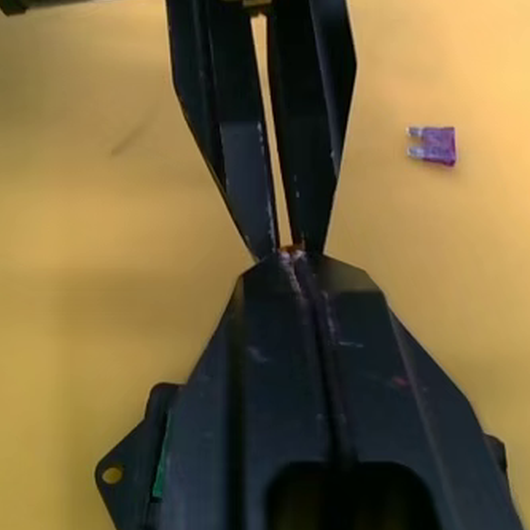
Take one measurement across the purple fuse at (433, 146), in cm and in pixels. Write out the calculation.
Actual size ≈ 1.9 cm
Edges: (408, 146), (455, 146)
Size in the image = 455 − 408 = 47 px
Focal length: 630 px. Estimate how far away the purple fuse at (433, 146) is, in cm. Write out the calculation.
Distance from the camera = focal length × actual size / size in the image = 630 × 1.9 / 47 = 25.5 cm
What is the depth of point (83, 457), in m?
0.160
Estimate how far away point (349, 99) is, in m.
0.118
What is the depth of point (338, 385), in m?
0.066
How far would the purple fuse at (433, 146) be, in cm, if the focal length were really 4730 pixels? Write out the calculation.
Distance from the camera = focal length × actual size / size in the image = 4730 × 1.9 / 47 = 191.2 cm
